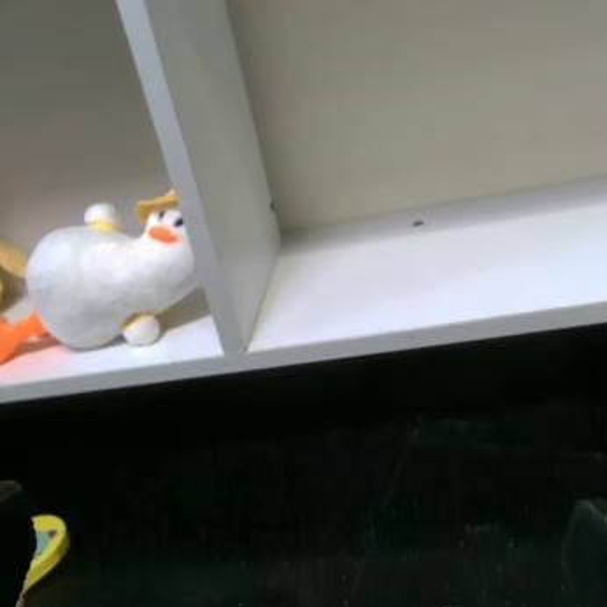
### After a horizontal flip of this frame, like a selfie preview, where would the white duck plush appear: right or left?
right

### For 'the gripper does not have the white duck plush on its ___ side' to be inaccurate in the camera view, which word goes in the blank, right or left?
left

